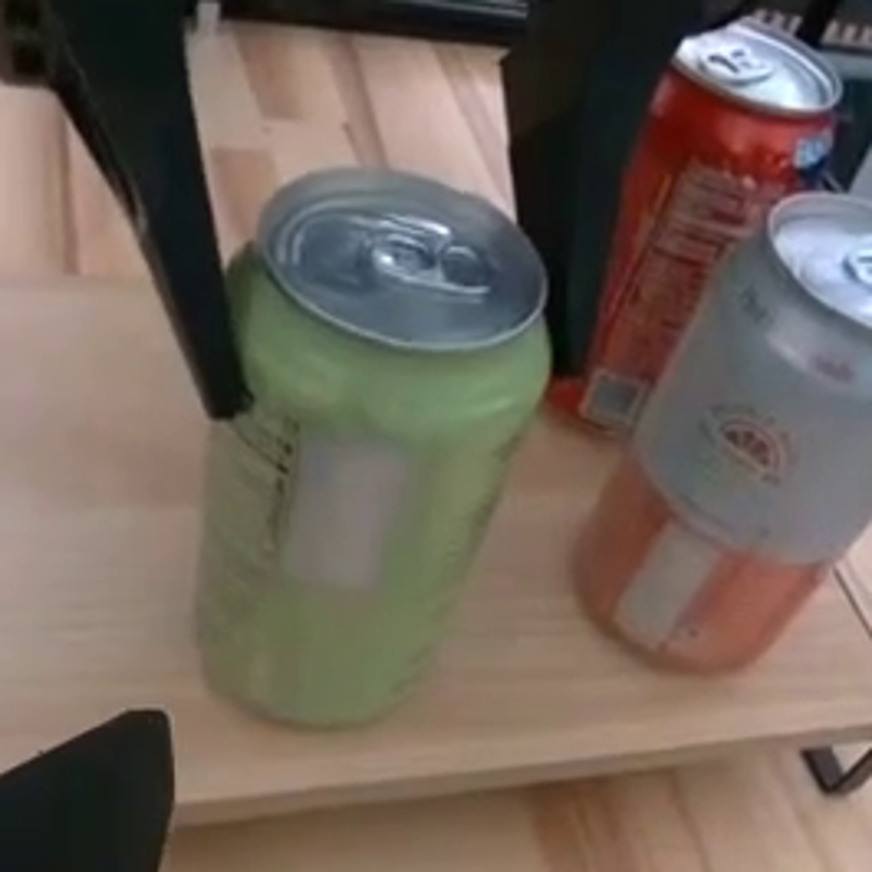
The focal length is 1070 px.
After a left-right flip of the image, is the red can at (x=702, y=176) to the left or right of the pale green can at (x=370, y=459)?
left

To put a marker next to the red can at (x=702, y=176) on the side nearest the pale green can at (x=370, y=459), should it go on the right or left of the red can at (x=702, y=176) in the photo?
left

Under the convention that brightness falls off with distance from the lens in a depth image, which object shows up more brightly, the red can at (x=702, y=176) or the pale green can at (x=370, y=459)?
the pale green can

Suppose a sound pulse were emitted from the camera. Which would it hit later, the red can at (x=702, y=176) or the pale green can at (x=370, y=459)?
the red can

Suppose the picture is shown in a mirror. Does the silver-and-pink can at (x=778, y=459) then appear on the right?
no

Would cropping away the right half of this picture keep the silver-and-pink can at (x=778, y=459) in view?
no

